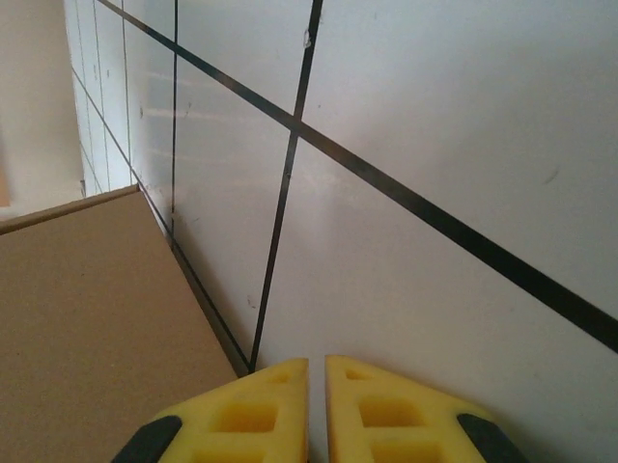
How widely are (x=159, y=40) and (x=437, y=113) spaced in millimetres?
165

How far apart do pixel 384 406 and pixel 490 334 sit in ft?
0.08

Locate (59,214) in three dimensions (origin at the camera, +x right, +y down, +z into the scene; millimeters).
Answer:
(-116, -10, 176)

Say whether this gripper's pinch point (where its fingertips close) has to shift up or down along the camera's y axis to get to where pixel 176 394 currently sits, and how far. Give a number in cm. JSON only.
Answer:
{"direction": "down", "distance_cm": 2.5}

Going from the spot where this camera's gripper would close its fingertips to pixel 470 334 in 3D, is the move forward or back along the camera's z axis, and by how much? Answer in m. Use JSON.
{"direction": "back", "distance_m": 0.026}

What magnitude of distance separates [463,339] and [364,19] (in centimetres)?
6.5

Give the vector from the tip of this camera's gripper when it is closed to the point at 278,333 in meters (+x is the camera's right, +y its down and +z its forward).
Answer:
(-0.012, -0.001, 0.037)

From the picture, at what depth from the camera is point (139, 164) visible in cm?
25.6

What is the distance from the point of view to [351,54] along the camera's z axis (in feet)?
0.26

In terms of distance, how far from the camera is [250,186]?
12.9cm

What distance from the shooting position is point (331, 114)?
0.09 m

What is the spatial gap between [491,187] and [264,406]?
0.180ft

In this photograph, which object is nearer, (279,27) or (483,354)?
(483,354)

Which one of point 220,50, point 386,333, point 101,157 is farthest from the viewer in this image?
point 101,157

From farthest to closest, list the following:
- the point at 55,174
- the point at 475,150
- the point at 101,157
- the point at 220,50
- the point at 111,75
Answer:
the point at 55,174 → the point at 101,157 → the point at 111,75 → the point at 220,50 → the point at 475,150

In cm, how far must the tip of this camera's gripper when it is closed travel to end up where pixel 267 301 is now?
4.4

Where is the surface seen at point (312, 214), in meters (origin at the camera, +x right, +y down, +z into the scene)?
(0.001, -0.006, 0.101)

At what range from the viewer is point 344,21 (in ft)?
0.26

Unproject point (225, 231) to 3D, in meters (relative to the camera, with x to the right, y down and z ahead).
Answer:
(-0.033, -0.002, 0.153)

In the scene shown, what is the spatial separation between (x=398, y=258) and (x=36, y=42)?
597 millimetres

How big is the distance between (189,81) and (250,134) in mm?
57

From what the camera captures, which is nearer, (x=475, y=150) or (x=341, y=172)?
(x=475, y=150)

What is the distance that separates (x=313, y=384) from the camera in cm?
11.5

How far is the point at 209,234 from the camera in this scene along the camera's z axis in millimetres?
170

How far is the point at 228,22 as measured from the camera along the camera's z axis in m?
0.12

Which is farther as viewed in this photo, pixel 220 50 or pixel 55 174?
pixel 55 174

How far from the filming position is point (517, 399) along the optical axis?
62 millimetres
